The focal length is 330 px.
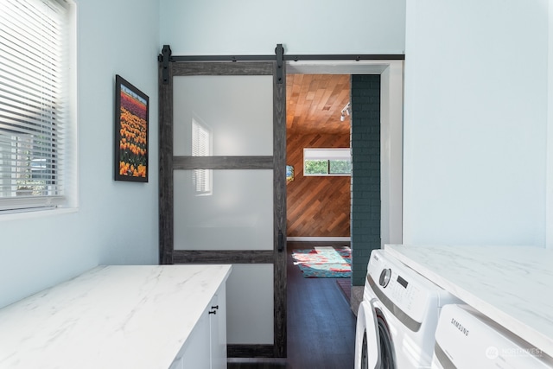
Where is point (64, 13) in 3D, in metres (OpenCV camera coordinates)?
(-0.93, -0.75, 1.46)

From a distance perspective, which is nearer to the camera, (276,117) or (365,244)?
(276,117)

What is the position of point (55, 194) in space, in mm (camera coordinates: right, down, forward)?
(-939, 40, 1417)

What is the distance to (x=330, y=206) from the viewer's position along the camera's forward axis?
26.2ft

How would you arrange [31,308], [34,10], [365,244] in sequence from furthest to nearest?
[365,244] → [34,10] → [31,308]

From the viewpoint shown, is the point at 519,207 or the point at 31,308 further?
the point at 519,207

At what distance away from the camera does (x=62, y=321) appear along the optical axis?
1.01 m

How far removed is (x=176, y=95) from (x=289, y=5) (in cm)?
111

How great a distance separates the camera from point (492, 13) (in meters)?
1.58

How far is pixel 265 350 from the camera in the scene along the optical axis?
253 cm

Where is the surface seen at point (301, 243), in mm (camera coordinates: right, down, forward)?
(568, 1354, 7680)

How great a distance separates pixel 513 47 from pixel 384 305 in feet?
4.48

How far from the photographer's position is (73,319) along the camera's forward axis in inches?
40.4

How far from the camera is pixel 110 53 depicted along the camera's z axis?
179cm

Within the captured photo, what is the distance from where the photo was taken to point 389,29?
8.37ft

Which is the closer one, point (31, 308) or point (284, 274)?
point (31, 308)

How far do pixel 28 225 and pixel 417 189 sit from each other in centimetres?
164

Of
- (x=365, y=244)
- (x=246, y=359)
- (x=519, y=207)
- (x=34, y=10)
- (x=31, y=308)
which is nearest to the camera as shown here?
(x=31, y=308)

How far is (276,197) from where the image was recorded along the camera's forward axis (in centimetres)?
256

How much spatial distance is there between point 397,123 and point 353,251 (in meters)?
1.75

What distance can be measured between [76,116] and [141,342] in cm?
108

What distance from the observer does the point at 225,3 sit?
8.39ft

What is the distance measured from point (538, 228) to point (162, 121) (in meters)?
2.43
